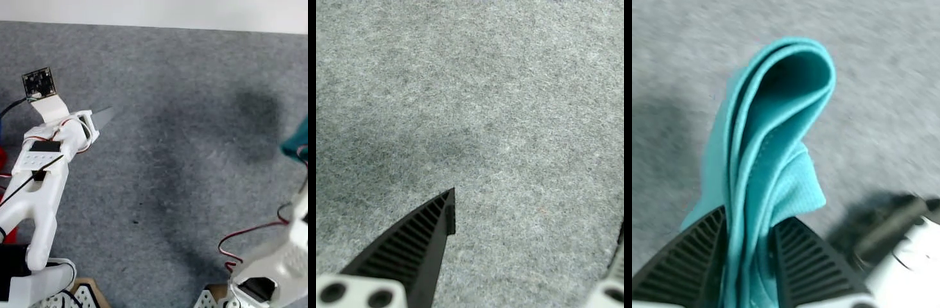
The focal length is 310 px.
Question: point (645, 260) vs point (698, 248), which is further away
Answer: point (645, 260)

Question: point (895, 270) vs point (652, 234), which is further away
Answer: point (652, 234)

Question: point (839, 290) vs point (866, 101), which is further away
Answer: point (866, 101)

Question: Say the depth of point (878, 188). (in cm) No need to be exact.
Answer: 34

